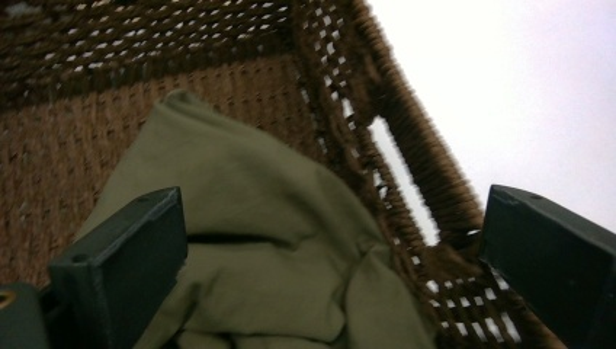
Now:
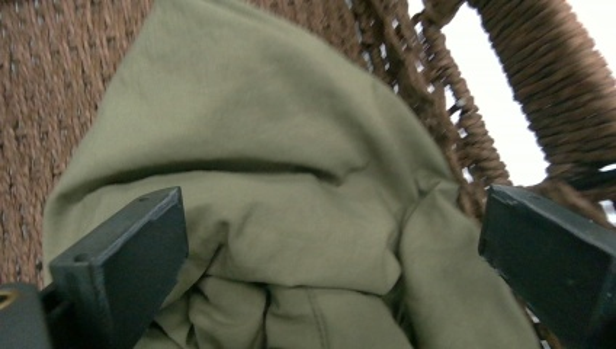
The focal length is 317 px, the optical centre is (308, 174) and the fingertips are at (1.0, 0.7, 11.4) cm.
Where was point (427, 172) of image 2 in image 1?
[366, 236]
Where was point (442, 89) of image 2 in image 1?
[371, 171]
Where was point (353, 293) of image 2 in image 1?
[302, 339]
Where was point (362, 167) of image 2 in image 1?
[312, 235]
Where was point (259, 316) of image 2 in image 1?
out of view
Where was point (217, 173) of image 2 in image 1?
[192, 245]
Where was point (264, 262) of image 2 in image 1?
[227, 315]
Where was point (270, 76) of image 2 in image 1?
[235, 170]
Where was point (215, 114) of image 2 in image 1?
[192, 200]
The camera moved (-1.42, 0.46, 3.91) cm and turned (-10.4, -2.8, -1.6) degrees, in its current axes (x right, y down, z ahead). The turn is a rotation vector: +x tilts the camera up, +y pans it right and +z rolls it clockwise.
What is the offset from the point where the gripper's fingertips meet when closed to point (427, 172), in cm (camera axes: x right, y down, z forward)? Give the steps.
Same point in image 1: (366, 236)
Lens distortion: small
Without the rotation = (366, 236) rotated by (10.4, 2.8, 1.6) degrees = (380, 180)
Parallax in x = 380 - 427 = -47 px
Pixels from centre = 380 - 308 = 72 px
Depth = (focal length × move right - pixels from centre × move ahead) / parallax = (317 × (-1.42) - 72 × 3.91) / (-47) = (-450.14 - 281.52) / (-47) = -731.66 / (-47) = 15.6 cm
Right of the camera = (x - centre x) × depth / focal length = (427 - 308) × 15.6 / 317 = 5.9 cm
Down from the camera = (y - centre y) × depth / focal length = (172 - 174) × 15.6 / 317 = -0.1 cm
Offset = (right, down, depth) - fingertips = (5.9, -0.1, 15.6) - (1.0, 0.7, 11.4) = (4.9, -0.8, 4.2) cm
Between the fingers? no
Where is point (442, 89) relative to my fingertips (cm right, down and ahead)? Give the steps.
Same point in image 1: (371, 171)
Lens distortion: small
Without the rotation = (371, 171) rotated by (10.4, 2.8, 1.6) degrees = (389, 114)
Parallax in x = 389 - 442 = -53 px
Pixels from centre = 389 - 308 = 81 px
Depth = (focal length × move right - pixels from centre × move ahead) / parallax = (317 × (-1.42) - 81 × 3.91) / (-53) = (-450.14 - 316.71) / (-53) = -766.85 / (-53) = 14.5 cm
Right of the camera = (x - centre x) × depth / focal length = (442 - 308) × 14.5 / 317 = 6.1 cm
Down from the camera = (y - centre y) × depth / focal length = (89 - 174) × 14.5 / 317 = -3.9 cm
Offset = (right, down, depth) - fingertips = (6.1, -3.9, 14.5) - (1.0, 0.7, 11.4) = (5.1, -4.6, 3.1) cm
Between the fingers? no
